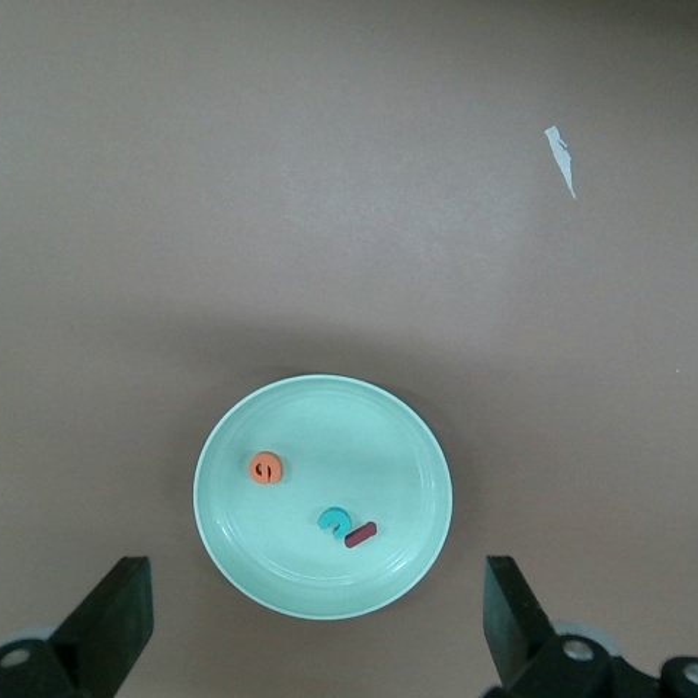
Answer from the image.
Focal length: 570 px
the green plate real width: 20 cm
distance from camera to the green plate: 44 cm
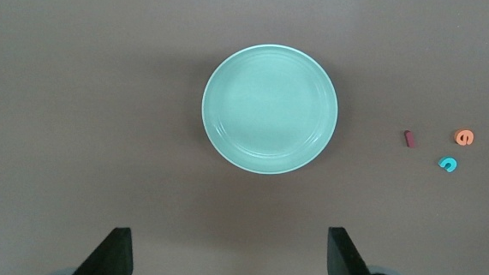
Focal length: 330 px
distance from camera to the green plate: 50 cm
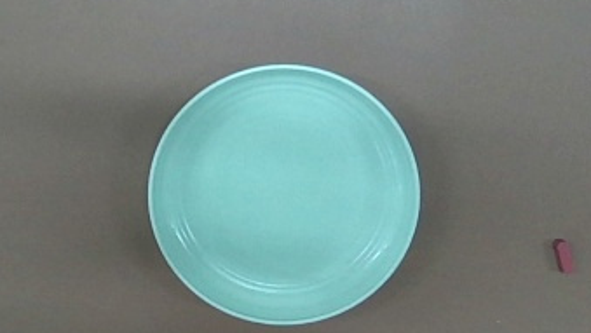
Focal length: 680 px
distance from camera to the green plate: 51 cm
